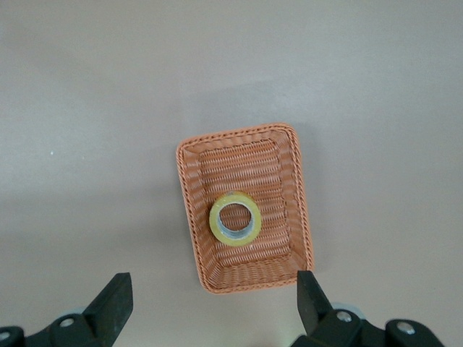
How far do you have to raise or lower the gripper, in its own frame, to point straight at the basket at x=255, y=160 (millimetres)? Up by 39 millimetres.
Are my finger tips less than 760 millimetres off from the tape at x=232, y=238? Yes.
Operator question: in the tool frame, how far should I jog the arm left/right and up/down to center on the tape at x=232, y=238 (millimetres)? Right by 13 millimetres, down by 117 millimetres.
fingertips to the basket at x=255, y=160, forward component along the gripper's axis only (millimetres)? 429 millimetres.
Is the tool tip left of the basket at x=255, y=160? Yes.
